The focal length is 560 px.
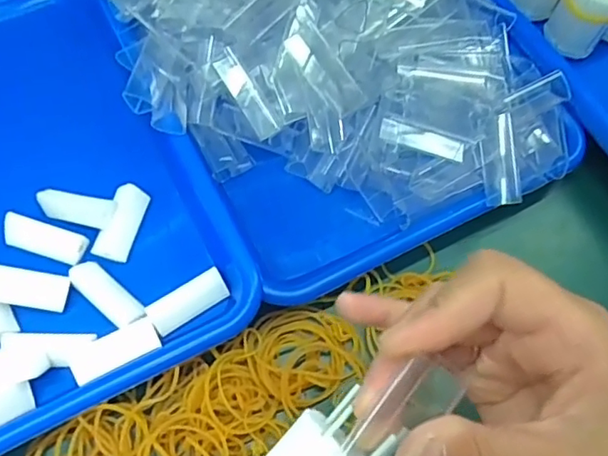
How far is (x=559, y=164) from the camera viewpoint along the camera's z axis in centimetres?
35.0

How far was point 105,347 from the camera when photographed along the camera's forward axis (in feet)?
1.00

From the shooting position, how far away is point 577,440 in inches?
6.67

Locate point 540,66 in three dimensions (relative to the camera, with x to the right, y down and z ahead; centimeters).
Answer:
(16.2, -11.0, 38.5)

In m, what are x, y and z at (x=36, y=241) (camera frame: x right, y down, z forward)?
(-0.156, 0.008, 0.331)

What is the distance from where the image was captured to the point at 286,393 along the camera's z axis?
305 millimetres

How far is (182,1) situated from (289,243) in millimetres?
165

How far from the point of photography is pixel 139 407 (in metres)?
0.30

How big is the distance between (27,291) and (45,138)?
6.78 inches

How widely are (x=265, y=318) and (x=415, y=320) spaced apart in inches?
6.98

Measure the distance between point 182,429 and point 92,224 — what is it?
0.13 m

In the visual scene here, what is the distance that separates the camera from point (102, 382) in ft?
0.96

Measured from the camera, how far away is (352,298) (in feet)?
0.74

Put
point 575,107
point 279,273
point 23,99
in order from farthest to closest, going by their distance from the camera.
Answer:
point 23,99
point 575,107
point 279,273

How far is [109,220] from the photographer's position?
1.110 ft

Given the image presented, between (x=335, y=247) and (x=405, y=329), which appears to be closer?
(x=405, y=329)

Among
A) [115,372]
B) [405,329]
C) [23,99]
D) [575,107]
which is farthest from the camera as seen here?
[23,99]

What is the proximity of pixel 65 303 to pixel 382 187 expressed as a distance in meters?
0.20

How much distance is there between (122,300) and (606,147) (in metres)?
0.32

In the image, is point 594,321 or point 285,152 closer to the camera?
point 594,321

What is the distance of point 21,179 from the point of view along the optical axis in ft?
1.41

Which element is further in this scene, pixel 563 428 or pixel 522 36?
pixel 522 36

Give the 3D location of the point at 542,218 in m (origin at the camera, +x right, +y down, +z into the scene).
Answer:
(0.163, -0.007, 0.385)
